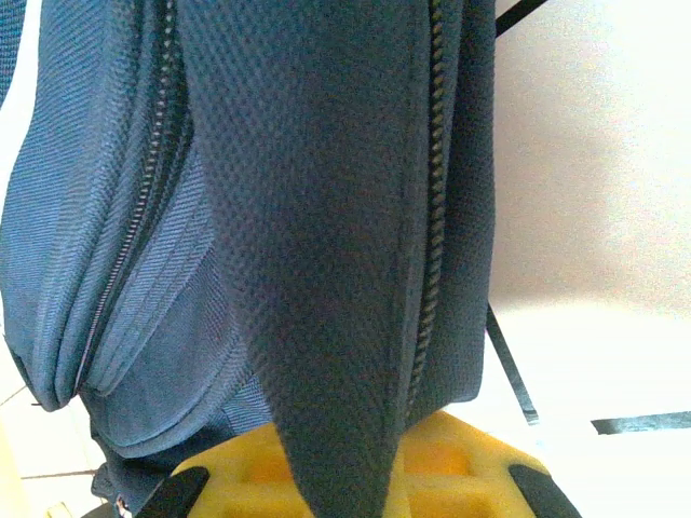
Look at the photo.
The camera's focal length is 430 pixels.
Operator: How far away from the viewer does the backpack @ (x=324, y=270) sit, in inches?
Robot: 2.4 inches.
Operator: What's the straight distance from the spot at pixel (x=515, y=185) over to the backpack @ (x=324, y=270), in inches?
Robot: 2.7 inches.
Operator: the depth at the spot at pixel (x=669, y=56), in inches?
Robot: 3.3 inches.
